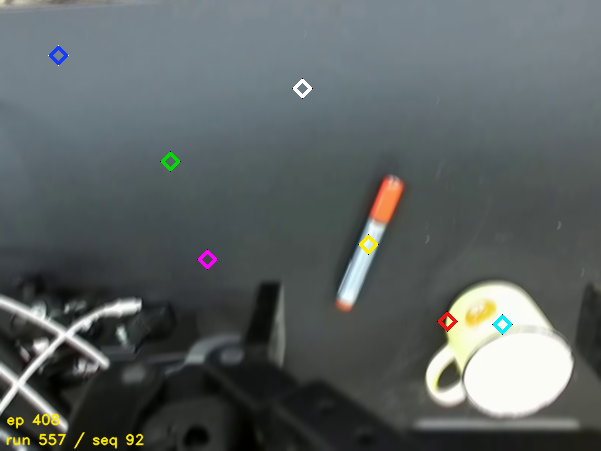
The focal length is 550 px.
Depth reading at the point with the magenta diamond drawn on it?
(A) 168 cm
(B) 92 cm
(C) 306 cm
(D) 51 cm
D
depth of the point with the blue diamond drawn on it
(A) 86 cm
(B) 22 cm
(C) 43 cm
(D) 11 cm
C
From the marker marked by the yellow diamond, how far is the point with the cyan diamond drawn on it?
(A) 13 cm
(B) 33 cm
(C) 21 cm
A
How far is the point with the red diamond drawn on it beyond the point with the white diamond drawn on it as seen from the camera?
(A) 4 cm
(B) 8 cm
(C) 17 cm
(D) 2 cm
B
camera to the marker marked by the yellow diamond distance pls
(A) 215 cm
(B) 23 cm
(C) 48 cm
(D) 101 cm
C
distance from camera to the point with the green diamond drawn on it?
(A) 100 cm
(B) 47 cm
B
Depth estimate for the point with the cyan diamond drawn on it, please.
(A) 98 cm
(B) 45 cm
B
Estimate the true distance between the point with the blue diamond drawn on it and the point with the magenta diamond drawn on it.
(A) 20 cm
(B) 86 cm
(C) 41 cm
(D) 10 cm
A
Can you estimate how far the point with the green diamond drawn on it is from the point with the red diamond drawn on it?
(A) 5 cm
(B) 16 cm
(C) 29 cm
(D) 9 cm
C
